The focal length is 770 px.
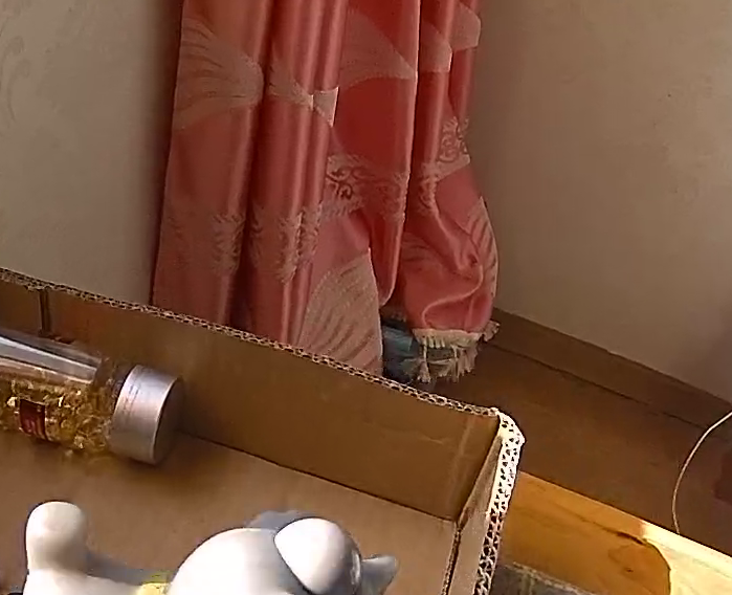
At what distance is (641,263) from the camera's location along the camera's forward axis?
1.328 meters

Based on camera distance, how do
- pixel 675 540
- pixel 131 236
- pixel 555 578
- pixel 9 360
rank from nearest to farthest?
pixel 9 360 → pixel 555 578 → pixel 675 540 → pixel 131 236

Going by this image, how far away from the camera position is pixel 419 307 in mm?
1143

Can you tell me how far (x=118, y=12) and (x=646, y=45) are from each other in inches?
33.15

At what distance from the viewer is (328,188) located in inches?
38.16

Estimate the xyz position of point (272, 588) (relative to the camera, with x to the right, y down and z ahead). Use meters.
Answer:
(-0.012, 0.041, 0.103)

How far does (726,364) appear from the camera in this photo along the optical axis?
136.8cm

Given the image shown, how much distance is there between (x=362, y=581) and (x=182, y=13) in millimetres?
789

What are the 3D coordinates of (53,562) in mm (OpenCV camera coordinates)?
(-47, 40, 108)

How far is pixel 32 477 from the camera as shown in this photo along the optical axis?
11.94 inches

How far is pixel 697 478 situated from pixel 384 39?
90.2 centimetres

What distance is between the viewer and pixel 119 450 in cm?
31.0

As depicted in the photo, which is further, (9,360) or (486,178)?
(486,178)

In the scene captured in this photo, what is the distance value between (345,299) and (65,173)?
44.5cm

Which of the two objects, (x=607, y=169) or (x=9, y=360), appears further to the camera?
(x=607, y=169)

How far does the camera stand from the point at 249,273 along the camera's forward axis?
903 mm

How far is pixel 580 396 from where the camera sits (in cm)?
139.2

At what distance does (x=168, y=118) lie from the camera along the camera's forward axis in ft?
2.795

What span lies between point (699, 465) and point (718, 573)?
3.373 ft

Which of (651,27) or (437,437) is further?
(651,27)

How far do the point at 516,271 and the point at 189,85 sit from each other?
2.547 ft

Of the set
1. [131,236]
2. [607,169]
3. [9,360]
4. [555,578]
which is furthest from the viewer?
[607,169]

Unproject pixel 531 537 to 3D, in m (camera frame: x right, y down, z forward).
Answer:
(0.081, 0.110, 0.352)
